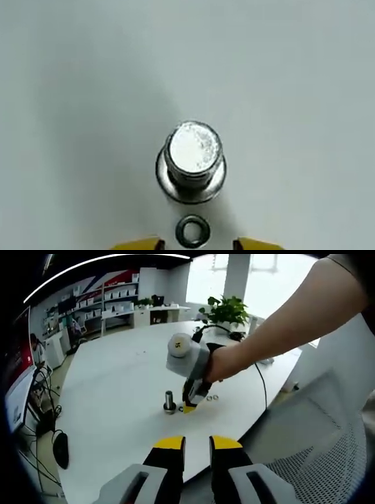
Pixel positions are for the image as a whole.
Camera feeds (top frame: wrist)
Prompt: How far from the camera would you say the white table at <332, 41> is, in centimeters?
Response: It's roughly 17.1 cm from the lens.

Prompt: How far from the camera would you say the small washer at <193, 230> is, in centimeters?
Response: It's roughly 13.3 cm from the lens.

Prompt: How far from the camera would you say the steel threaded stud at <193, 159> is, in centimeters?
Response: It's roughly 7.7 cm from the lens.

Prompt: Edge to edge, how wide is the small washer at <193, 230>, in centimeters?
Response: Around 1.9 cm across.

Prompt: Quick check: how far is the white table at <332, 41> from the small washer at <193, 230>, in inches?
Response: Close to 7.2 in.

